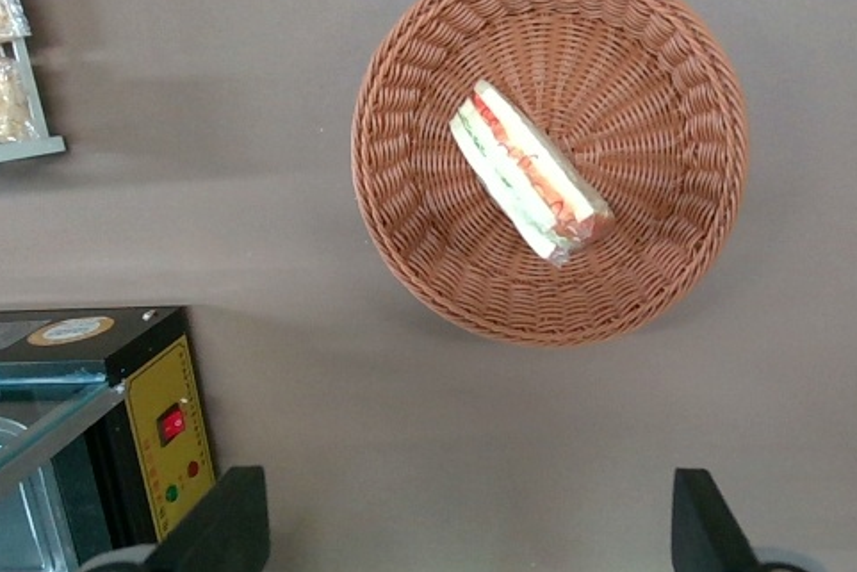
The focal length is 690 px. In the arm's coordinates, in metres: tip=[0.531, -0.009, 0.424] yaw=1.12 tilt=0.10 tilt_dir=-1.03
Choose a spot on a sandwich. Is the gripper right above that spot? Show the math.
Sandwich: pixel (526, 173)
Going straight down, the gripper lands at: (530, 222)
Offset right in the image ≈ -0.003 m
Offset up in the image ≈ 0.030 m
Image right, in the arm's axes = (cos(yaw), sin(yaw)) = (cos(1.12), sin(1.12)) = (0.436, 0.900)
Image up, in the arm's axes = (-sin(yaw), cos(yaw)) = (-0.900, 0.436)
Move = offset right × image right + offset up × image up = -0.003 × (0.436, 0.900) + 0.030 × (-0.900, 0.436) = (-0.028, 0.010) m
Target = tip + move = (0.531, -0.009) + (-0.028, 0.010) = (0.503, 0.001) m
Distance to move = √((-0.028)² + 0.010²) = 0.030 m
Lined up (within 0.02 m)? 0.030 ≥ 0.02, so no
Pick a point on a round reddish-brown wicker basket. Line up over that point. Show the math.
Round reddish-brown wicker basket: pixel (663, 54)
Going straight down, the gripper lands at: (530, 222)
Offset right in the image ≈ 0.097 m
Offset up in the image ≈ 0.108 m
Image right, in the arm's axes = (cos(yaw), sin(yaw)) = (cos(1.12), sin(1.12)) = (0.436, 0.900)
Image up, in the arm's axes = (-sin(yaw), cos(yaw)) = (-0.900, 0.436)
Move = offset right × image right + offset up × image up = 0.097 × (0.436, 0.900) + 0.108 × (-0.900, 0.436) = (-0.055, 0.134) m
Target = tip + move = (0.531, -0.009) + (-0.055, 0.134) = (0.476, 0.125) m
Distance to move = √((-0.055)² + 0.134²) = 0.145 m
Already lined up (within 0.02 m)? 0.145 ≥ 0.02, so no
